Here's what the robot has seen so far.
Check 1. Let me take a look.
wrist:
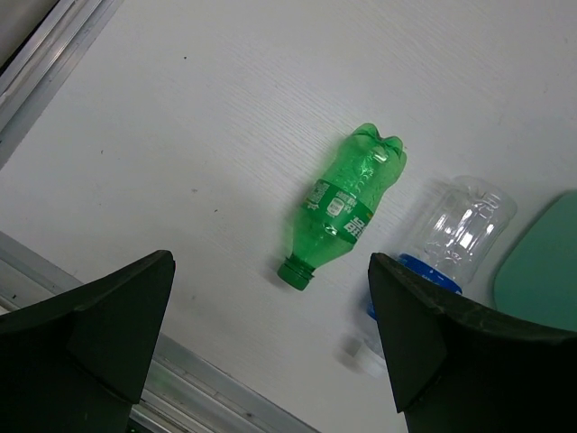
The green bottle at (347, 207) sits 29.9 centimeters from the camera.
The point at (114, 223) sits 33.4 centimeters from the camera.
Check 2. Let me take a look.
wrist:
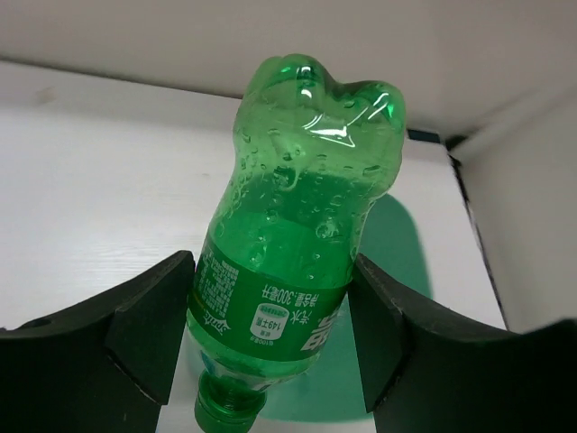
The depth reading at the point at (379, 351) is 10.0 centimeters.
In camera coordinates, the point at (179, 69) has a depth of 57.9 centimeters.
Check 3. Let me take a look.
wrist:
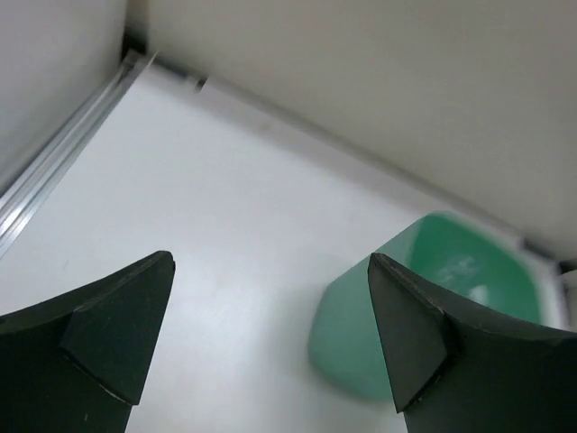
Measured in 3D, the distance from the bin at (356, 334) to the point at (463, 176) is 52.2 centimeters.
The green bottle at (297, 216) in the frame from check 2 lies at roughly 11.4 centimeters from the camera.
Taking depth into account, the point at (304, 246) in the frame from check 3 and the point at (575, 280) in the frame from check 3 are 78.4 centimeters apart.
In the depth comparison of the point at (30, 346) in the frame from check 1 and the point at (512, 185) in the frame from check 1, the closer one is the point at (30, 346) in the frame from check 1.
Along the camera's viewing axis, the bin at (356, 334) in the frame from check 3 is 44.5 centimeters out.
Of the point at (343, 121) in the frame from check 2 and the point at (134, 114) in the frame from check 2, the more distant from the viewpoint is the point at (134, 114) in the frame from check 2.
